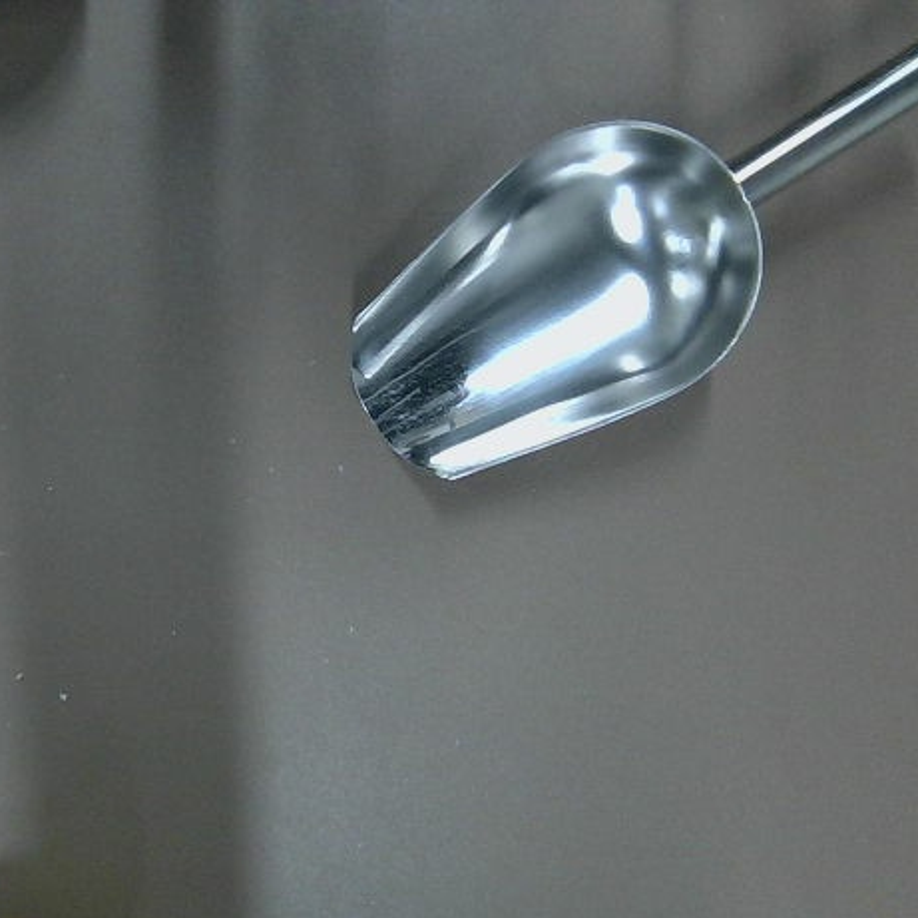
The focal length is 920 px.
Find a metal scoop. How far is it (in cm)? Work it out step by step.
Location: (596, 279)
Endpoints: (626, 122), (725, 352)
Apparent size = √((725 − 626)² + (352 − 122)²) = 250 px
Actual size ≈ 8.6 cm
Depth = focal length × actual size / apparent size = 920 × 8.6 / 250 = 31.6 cm
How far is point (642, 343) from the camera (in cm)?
33.2
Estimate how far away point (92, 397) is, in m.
0.363
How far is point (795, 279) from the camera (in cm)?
35.4
